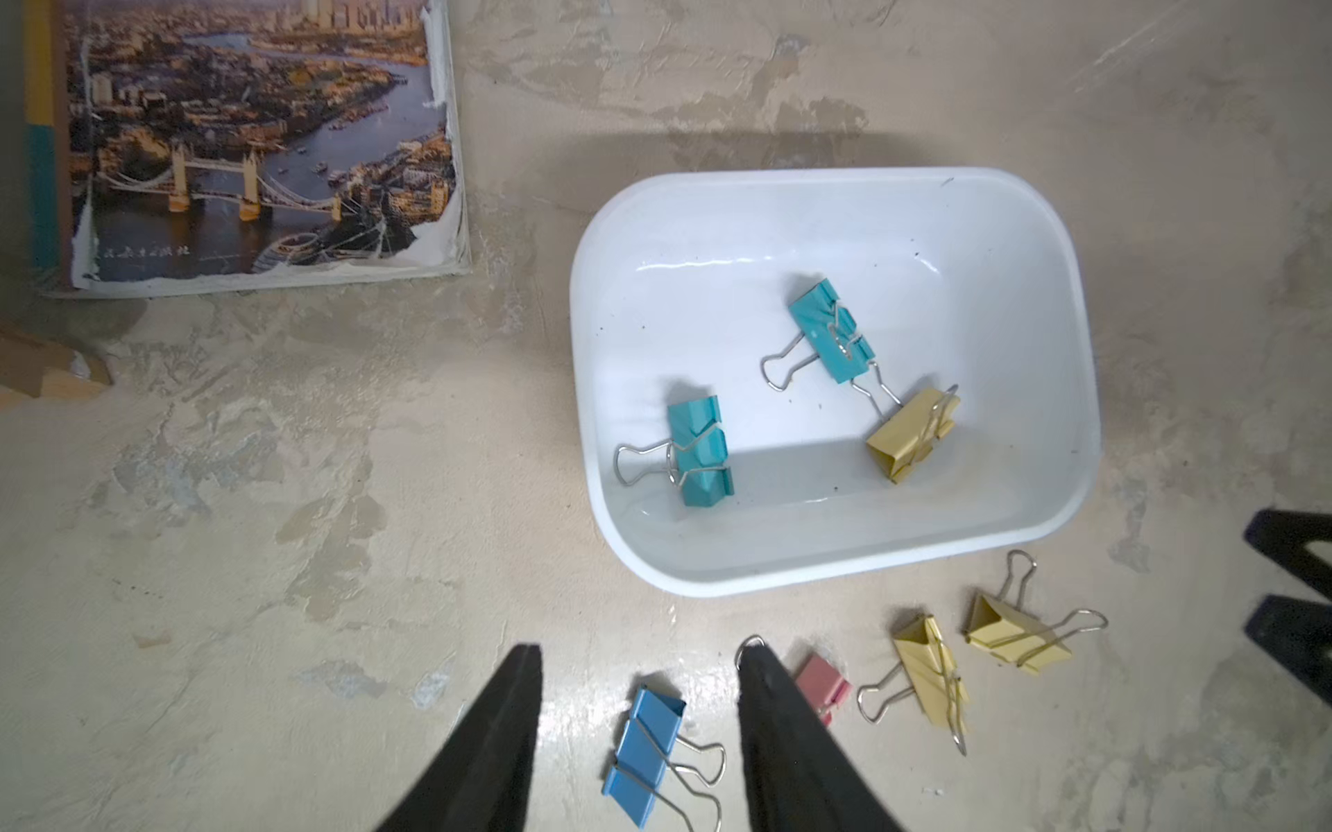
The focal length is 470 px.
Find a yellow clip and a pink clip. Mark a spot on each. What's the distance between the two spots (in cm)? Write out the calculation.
Yellow clip: pixel (923, 423), depth ≈ 25.7 cm
Pink clip: pixel (821, 683), depth ≈ 24.1 cm
Difference in the image plane ≈ 14.0 cm
Depth difference = 25.7 - 24.1 = 1.6 cm
Distance = sqrt(difference in the image plane^2 + depth difference^2) = sqrt(14.0^2 + 1.6^2) = 14.1 cm
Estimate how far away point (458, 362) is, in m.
0.235
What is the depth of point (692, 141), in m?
0.256
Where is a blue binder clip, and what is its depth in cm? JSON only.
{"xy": [649, 738], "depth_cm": 22.5}
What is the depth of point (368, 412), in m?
0.226
